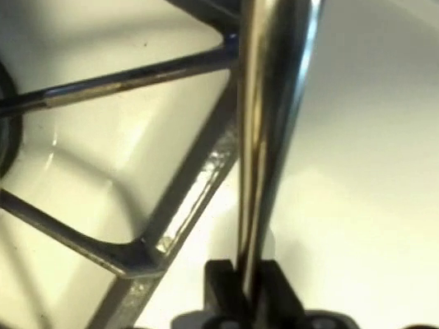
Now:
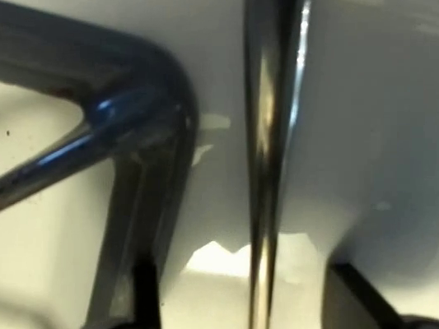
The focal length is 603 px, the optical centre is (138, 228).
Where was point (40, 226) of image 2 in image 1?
[146, 117]
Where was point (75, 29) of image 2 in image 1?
out of view
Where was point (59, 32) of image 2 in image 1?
out of view
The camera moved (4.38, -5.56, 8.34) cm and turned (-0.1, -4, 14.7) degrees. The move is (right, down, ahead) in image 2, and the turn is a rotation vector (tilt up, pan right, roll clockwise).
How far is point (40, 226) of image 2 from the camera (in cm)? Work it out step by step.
Match in image 1: (146, 117)
Lens distortion: small
With the camera's turn undone = (146, 117) rotated by (0.1, 4, -14.7) degrees = (159, 112)
Parallax in x = 159 - 40 = 119 px
Pixels from centre = 159 - 138 = 21 px
Depth = (focal length · move right - pixels from centre · move ahead) / parallax = (603 · 4.38 - 21 · 8.34) / 119 = (2641.14 - 175.14) / 119 = 2466 / 119 = 20.7 cm
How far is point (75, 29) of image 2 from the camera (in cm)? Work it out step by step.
Match in image 1: out of view, so can't triangulate
Estimated depth ≈ 15.4 cm
